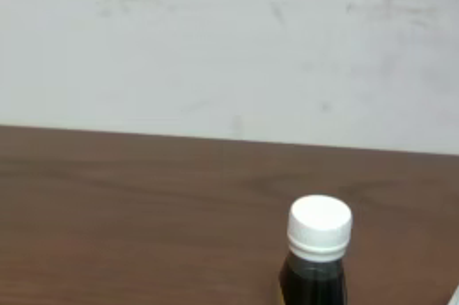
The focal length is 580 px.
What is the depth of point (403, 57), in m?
0.555
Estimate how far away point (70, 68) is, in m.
0.595
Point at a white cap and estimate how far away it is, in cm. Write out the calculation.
Position in the image: (318, 215)
Edges: (315, 261), (323, 196)
Apparent size = sqrt((323 - 315)^2 + (261 - 196)^2) = 65 px
Physical size: about 3.2 cm
Depth = focal length * physical size / apparent size = 580 * 3.2 / 65 = 28.6 cm
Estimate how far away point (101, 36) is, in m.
0.573
